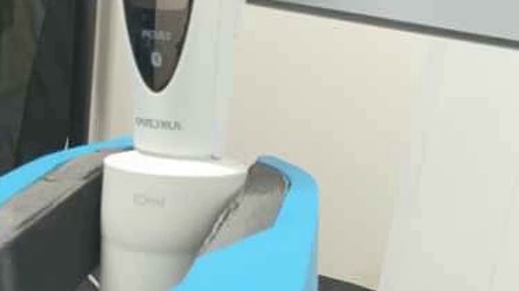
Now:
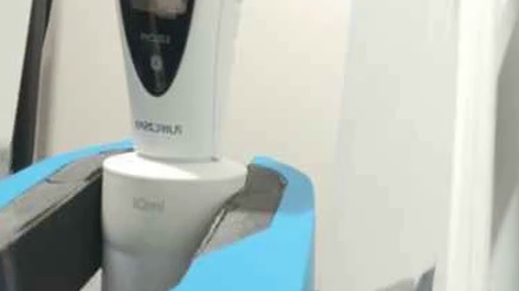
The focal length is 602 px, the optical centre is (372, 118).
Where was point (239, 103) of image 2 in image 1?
[308, 43]
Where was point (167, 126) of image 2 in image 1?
moved
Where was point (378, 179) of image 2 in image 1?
[448, 271]
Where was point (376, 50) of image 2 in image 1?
[465, 81]
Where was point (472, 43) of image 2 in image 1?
out of view
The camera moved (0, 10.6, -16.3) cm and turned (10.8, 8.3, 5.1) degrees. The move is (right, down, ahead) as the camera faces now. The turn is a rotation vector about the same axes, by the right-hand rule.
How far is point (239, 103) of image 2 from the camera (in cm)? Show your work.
In image 1: (308, 43)
Lens distortion: small
Without the rotation = (308, 43) rotated by (-10.8, -8.3, -5.1) degrees = (217, 167)
Disparity in y = 167 - 103 = 64 px
Pixels from centre = 167 - 118 = 49 px
Depth = (focal length · move down - pixels from centre · move ahead) / disparity = (602 · 10.6 - 49 · (-16.3)) / 64 = (6381.2 - (-798.7)) / 64 = 7179.9 / 64 = 112.2 cm
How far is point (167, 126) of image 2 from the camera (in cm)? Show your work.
In image 1: it moved, so can't triangulate
Depth ≈ 11.5 cm
